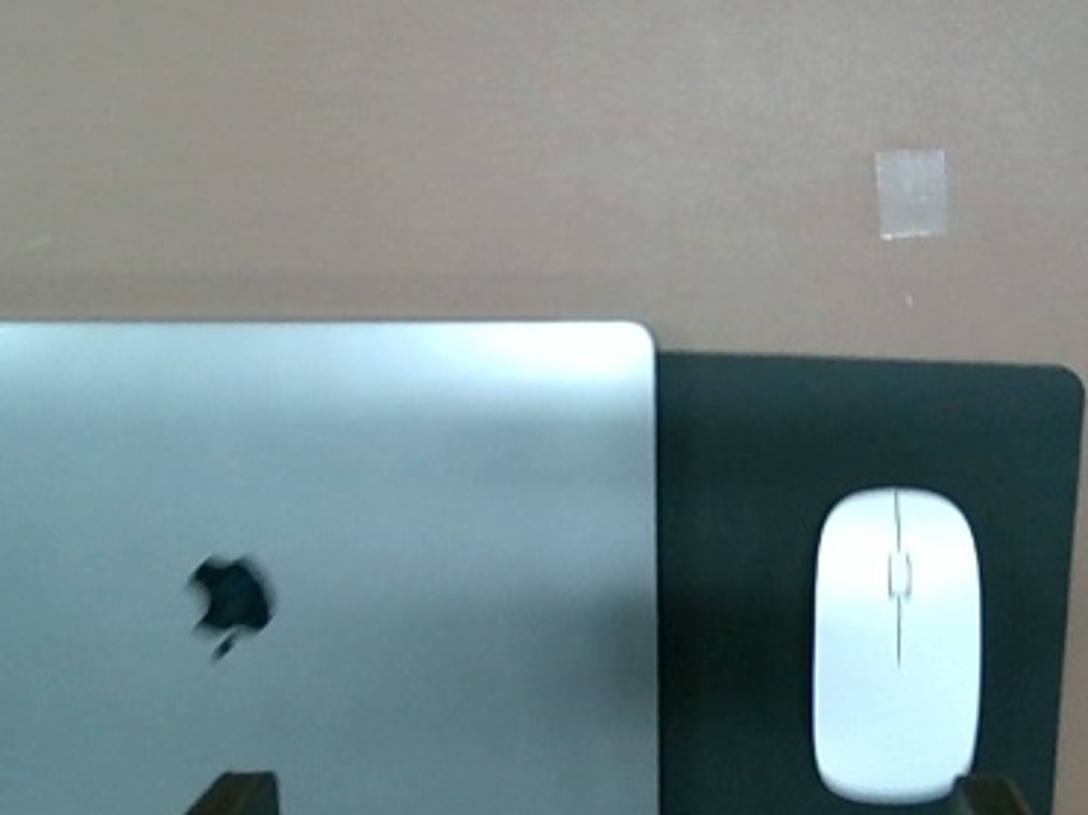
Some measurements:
Measured along its longest side, the white mouse at (898,567) is about 0.117 m.
In this image, the depth of the white mouse at (898,567) is roughly 0.396 m.
A gripper closing on the white mouse at (898,567) needs an opening of about 0.056 m.
